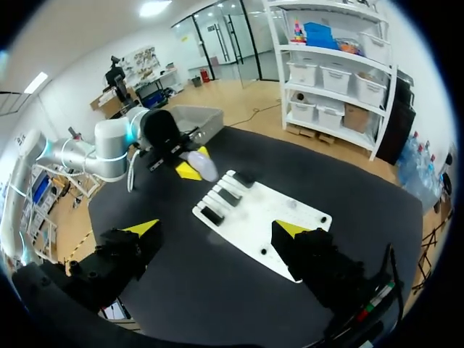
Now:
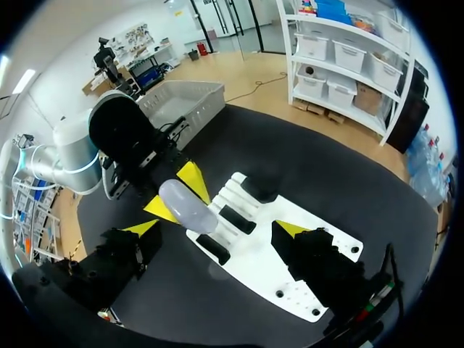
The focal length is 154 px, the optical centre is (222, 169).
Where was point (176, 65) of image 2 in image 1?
[180, 90]
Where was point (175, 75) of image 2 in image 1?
[179, 99]
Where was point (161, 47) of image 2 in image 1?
[166, 71]
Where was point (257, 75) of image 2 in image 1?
[255, 102]
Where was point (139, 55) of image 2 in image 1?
[146, 77]
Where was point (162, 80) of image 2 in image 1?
[166, 104]
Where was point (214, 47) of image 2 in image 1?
[216, 74]
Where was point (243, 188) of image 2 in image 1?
[236, 178]
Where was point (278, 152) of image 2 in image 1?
[261, 157]
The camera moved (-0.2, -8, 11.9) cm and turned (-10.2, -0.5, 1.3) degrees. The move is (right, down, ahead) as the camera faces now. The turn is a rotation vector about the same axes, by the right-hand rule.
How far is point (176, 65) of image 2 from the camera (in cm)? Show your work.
In image 1: (180, 90)
Lens distortion: too large to triangulate
Depth by eye ~ 351.4 cm
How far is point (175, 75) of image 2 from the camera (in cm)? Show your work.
In image 1: (179, 99)
Lens distortion: too large to triangulate
Depth by eye ~ 308.5 cm
